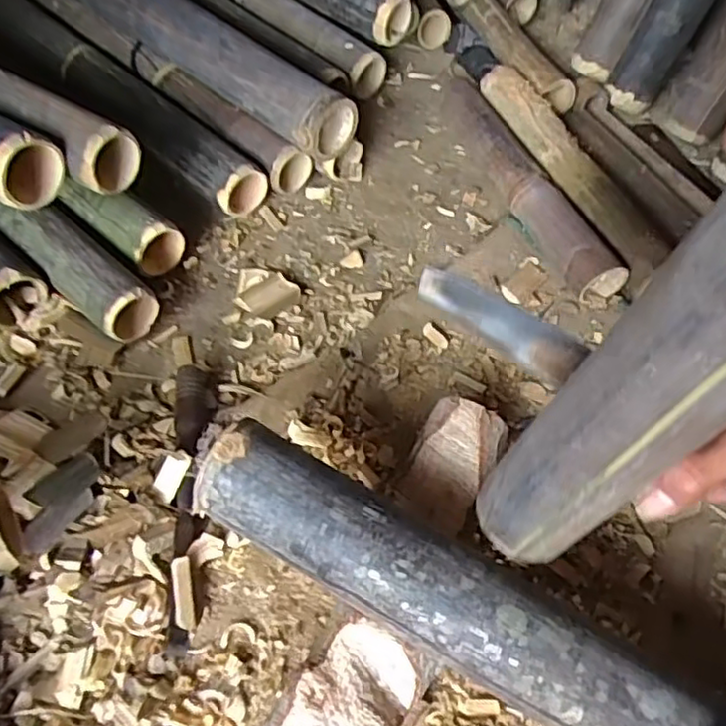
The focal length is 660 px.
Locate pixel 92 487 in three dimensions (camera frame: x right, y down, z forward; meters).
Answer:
(-0.219, 0.101, 0.543)

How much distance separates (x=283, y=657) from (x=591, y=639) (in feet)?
0.72

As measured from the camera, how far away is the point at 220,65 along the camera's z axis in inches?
29.75

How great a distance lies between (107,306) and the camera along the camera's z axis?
0.61 metres

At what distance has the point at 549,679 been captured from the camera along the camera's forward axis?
1.292 feet

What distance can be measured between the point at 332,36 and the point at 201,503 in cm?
67.7

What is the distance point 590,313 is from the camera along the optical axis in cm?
70.4

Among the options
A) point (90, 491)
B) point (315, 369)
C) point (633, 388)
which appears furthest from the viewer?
point (315, 369)

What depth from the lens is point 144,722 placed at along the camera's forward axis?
0.44 m

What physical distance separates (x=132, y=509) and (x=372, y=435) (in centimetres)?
21.0

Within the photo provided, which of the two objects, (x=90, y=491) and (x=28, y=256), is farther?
(x=28, y=256)

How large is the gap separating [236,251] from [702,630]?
566 mm

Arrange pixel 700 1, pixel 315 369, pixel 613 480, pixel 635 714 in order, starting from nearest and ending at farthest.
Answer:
pixel 613 480 → pixel 635 714 → pixel 315 369 → pixel 700 1

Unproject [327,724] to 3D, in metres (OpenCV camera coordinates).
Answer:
(-0.022, 0.224, 0.411)

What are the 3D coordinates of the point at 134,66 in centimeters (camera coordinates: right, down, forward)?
(-29.0, -37.8, 85.1)

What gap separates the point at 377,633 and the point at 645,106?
78.5cm

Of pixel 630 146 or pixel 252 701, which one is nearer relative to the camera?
pixel 252 701

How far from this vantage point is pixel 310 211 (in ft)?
2.57

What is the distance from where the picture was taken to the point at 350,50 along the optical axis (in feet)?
2.84

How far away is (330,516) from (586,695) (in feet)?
0.61

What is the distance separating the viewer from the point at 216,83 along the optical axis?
30.56 inches

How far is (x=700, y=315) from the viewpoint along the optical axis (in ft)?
0.76

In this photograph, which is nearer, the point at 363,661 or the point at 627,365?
the point at 627,365
